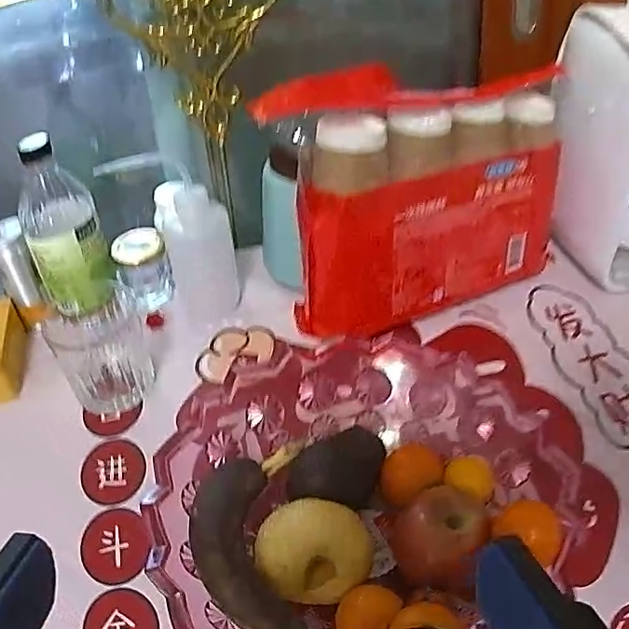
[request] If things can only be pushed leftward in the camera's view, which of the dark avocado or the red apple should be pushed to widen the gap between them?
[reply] the dark avocado
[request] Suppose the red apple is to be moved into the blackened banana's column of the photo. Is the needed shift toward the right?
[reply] no
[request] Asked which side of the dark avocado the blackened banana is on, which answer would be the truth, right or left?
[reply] left
